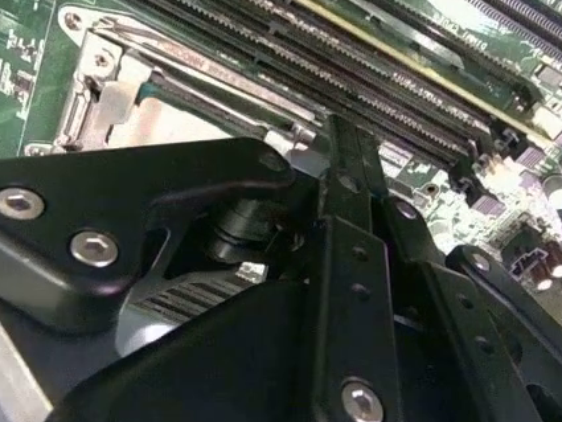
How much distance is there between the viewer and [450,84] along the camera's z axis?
153mm

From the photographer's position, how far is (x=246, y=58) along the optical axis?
155 millimetres

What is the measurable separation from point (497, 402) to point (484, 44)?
4.25 inches

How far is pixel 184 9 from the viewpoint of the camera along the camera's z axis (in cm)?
14.9

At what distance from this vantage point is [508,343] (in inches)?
4.17

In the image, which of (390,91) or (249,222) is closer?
(249,222)

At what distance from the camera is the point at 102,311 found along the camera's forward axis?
0.239 feet

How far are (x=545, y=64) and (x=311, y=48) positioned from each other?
6.9cm

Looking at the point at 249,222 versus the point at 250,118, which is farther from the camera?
the point at 250,118

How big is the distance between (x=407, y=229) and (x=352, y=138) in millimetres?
38

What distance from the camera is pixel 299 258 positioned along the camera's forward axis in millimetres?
103

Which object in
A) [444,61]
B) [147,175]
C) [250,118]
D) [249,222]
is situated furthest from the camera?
[250,118]

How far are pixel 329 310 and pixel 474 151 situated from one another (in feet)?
0.34

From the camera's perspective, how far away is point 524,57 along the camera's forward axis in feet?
0.48

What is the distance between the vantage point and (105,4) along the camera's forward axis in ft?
0.51

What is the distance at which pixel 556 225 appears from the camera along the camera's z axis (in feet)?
0.60

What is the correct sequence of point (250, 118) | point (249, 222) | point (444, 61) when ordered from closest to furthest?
1. point (249, 222)
2. point (444, 61)
3. point (250, 118)

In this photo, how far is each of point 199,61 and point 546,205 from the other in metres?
0.13

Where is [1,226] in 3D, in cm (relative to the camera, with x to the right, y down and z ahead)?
(-3.6, 0.2, 7.0)

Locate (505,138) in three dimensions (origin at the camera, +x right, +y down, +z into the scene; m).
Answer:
(0.066, -0.021, 0.150)

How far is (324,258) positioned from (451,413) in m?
0.03

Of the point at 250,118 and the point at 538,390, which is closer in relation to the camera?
the point at 538,390

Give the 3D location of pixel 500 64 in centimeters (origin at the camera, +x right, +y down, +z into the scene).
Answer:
(6.5, -4.3, 14.9)
